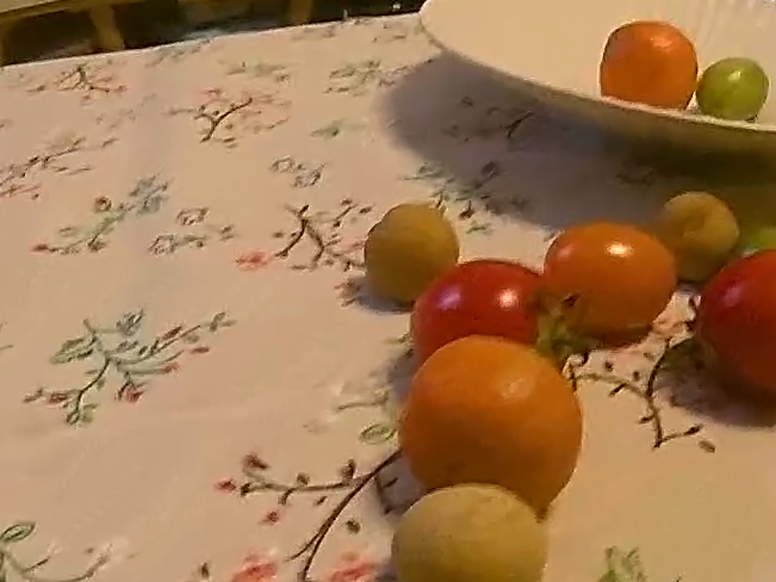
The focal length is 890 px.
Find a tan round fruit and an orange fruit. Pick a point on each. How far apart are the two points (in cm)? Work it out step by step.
Tan round fruit: pixel (472, 552), depth ≈ 15.5 cm
Orange fruit: pixel (649, 63), depth ≈ 30.9 cm
Gap across the image ≈ 17.2 cm
Depth gap = 30.9 − 15.5 = 15.4 cm
Distance = √(gap across the image² + depth gap²) = √(17.2² + 15.4²) = 23.1 cm
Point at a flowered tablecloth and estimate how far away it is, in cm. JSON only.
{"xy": [11, 278], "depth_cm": 25.1}
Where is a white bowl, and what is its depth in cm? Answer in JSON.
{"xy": [547, 10], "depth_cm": 37.6}
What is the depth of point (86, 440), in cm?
19.8
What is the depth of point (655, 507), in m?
0.189
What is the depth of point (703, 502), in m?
0.190
